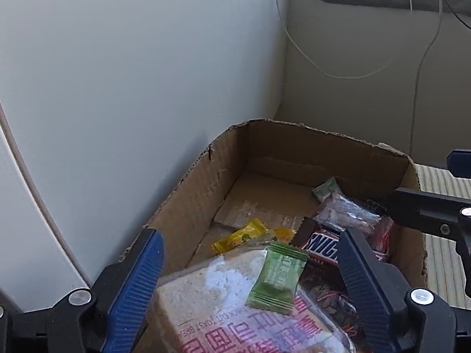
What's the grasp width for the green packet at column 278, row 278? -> 2.2 cm
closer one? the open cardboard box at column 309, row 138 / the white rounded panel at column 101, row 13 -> the white rounded panel
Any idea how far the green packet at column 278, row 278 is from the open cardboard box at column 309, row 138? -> 14.9 cm
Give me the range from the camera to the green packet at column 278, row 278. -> 16.7 cm
